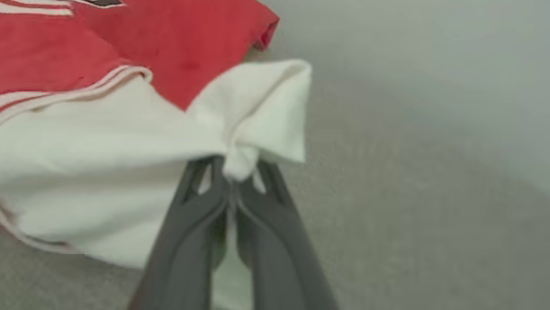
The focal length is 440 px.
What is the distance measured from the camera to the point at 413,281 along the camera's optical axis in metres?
0.250

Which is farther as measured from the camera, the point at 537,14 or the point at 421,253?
the point at 537,14

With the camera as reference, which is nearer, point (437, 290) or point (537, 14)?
point (437, 290)

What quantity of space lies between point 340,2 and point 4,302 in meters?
0.401

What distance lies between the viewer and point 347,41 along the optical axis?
48.5cm

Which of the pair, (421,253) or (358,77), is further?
(358,77)

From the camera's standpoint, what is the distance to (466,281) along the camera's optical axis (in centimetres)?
26.5

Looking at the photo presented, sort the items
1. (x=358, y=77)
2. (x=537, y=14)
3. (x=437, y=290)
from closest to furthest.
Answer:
(x=437, y=290)
(x=537, y=14)
(x=358, y=77)

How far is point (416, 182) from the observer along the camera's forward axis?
29.9cm

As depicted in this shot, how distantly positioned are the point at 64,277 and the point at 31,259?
1.6cm

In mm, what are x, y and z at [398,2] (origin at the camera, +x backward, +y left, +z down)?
(-436, -122, -152)

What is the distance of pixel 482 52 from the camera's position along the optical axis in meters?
0.448

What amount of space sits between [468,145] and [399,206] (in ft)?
0.980

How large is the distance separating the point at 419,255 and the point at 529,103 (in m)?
0.298

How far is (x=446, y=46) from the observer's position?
45.5cm

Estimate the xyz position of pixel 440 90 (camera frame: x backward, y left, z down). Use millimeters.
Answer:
(-494, -180, -71)

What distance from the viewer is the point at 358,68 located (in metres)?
0.506

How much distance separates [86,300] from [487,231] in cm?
24.4

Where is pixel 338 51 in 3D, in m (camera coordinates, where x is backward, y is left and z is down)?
(-0.497, -0.072, -0.117)

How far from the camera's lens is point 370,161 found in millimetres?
294

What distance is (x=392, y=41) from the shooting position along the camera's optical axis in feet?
1.541

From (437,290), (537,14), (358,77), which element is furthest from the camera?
(358,77)
